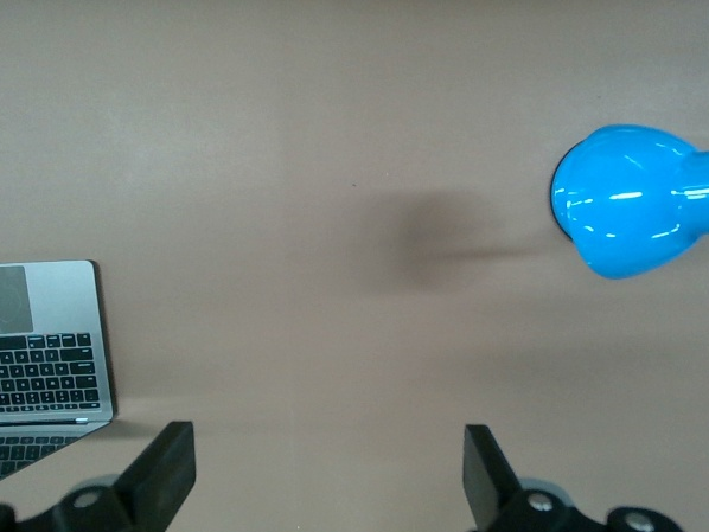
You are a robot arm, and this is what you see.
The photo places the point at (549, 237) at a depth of fifty-six centimetres.
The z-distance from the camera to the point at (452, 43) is fifty-three centimetres.
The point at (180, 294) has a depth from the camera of fifty-eight centimetres.
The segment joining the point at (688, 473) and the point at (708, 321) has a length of twenty-one centimetres.
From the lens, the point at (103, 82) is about fifty-five centimetres away.
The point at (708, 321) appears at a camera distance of fifty-seven centimetres.
